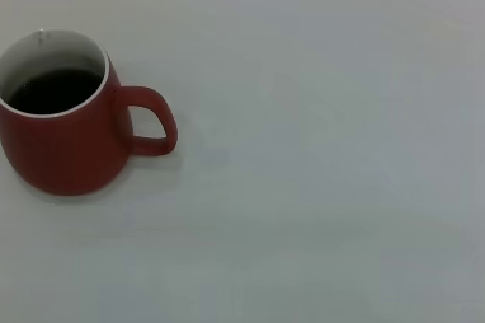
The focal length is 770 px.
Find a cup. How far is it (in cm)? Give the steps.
Pixel: (71, 150)
Edge pixels: (36, 32), (112, 180)
Size in the image = √((112 - 36)² + (180 - 32)²) = 166 px
Real size ≈ 11.5 cm
Depth = focal length × real size / size in the image = 770 × 11.5 / 166 = 53.3 cm
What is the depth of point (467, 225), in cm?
56.9
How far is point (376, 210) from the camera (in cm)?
57.5
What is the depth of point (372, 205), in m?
0.577
